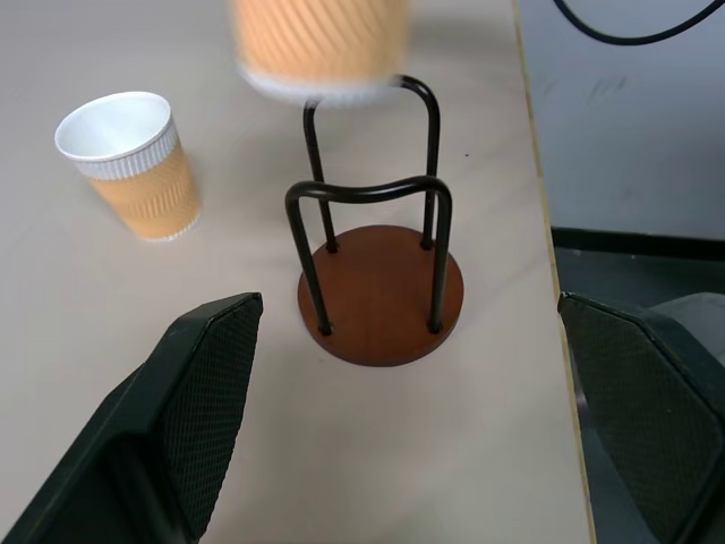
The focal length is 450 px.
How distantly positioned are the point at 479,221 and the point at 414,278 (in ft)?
0.239

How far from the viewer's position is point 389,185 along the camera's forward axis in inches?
6.55

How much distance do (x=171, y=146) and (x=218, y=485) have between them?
0.258 meters

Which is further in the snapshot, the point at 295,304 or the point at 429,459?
the point at 295,304

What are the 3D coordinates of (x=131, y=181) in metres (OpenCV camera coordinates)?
(-0.144, -0.058, 0.277)

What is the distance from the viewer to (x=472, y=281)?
0.289 meters

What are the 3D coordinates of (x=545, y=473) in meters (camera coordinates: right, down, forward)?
(0.091, 0.099, 0.220)

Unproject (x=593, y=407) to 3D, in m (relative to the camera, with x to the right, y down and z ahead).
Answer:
(0.047, 0.027, 0.090)

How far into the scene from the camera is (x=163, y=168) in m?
0.284

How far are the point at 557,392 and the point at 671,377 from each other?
19.2cm

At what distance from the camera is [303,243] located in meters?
0.207

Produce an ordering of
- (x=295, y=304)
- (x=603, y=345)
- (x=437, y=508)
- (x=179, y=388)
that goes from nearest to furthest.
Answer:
(x=179, y=388), (x=603, y=345), (x=437, y=508), (x=295, y=304)

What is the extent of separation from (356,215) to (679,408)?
279mm

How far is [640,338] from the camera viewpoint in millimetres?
75

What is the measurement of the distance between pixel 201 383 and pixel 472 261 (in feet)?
0.823

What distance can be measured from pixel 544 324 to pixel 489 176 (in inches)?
5.23

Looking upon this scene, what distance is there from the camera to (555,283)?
0.934ft

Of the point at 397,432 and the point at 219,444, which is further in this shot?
the point at 397,432

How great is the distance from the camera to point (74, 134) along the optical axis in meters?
0.283

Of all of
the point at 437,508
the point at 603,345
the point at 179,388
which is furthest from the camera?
the point at 437,508

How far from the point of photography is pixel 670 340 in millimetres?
72

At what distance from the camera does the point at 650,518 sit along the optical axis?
0.071 meters
